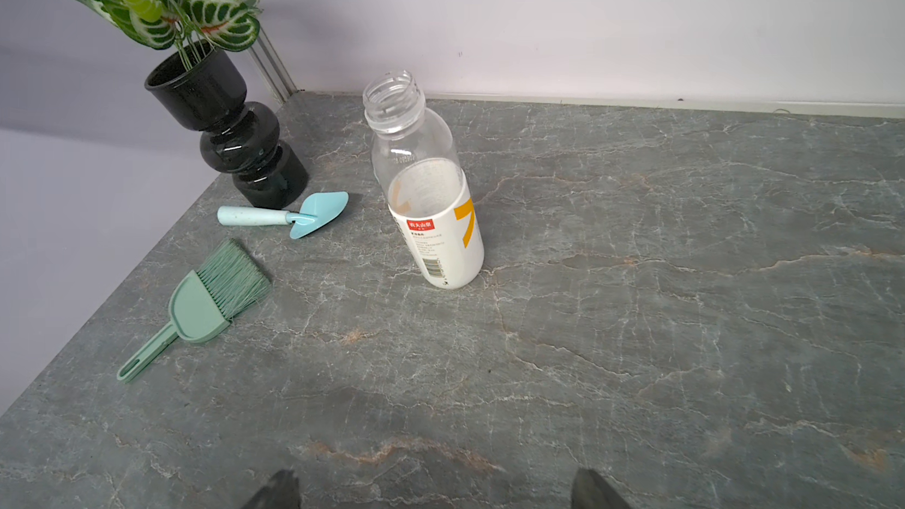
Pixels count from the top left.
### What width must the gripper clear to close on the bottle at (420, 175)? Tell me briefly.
My estimate is 0.059 metres.

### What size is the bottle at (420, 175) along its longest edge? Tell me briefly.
Estimated 0.178 metres.

